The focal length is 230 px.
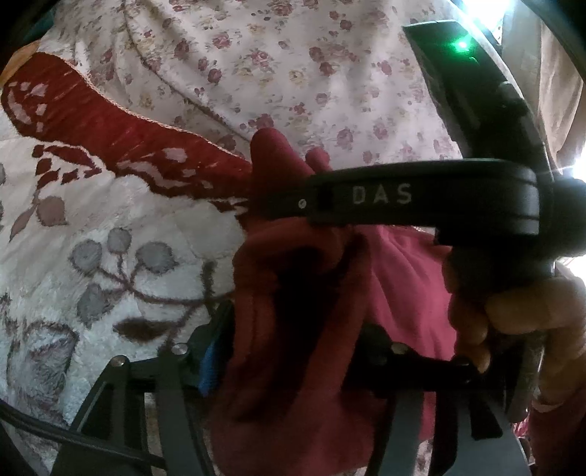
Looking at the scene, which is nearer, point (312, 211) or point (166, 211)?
point (312, 211)

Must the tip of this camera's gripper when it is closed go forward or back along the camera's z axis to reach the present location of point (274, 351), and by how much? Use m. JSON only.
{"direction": "back", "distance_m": 0.027}

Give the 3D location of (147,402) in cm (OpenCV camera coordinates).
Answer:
(-6.9, 7.6, 7.2)

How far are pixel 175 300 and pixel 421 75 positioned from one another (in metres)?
0.450

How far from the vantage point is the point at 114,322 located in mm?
87

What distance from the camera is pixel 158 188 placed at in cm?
16.1

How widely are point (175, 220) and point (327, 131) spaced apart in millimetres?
225

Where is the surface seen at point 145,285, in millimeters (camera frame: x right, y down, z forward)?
(-84, 24, 110)

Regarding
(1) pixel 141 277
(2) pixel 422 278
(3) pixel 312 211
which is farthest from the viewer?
(2) pixel 422 278

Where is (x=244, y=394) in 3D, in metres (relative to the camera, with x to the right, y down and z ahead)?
(-0.022, 0.072, 0.089)

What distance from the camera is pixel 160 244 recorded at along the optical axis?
131 mm

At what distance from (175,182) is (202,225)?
58 millimetres

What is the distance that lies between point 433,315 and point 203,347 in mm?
196

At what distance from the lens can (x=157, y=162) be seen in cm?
17.1

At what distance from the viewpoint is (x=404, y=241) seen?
0.250 meters

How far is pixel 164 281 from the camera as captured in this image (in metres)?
0.118

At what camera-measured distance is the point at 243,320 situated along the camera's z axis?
0.315 ft

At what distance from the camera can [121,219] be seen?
12.3 centimetres

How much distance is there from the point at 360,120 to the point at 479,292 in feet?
0.920

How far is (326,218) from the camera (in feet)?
0.250

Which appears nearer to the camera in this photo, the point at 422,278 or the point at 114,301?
the point at 114,301

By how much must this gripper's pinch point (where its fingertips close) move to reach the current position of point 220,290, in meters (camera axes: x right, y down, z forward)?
(-0.042, -0.007, 0.000)

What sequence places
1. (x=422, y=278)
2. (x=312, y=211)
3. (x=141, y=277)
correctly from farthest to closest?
(x=422, y=278) > (x=141, y=277) > (x=312, y=211)

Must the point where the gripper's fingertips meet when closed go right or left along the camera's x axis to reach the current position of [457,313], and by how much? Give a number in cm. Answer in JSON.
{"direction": "right", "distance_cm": 7.9}

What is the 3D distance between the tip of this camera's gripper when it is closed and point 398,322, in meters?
0.091

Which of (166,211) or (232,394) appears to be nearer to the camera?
(232,394)

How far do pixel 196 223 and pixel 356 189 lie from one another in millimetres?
130
